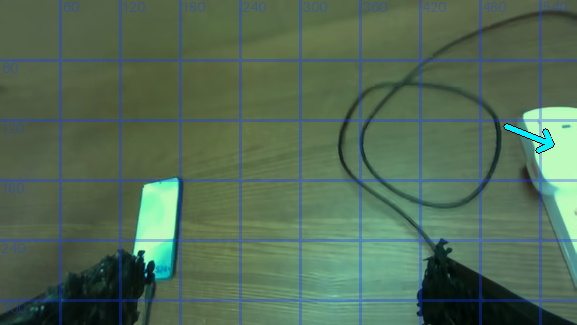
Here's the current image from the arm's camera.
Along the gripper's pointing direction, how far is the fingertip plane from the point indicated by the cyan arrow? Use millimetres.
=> 210 millimetres.
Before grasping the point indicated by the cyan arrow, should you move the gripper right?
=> Yep.
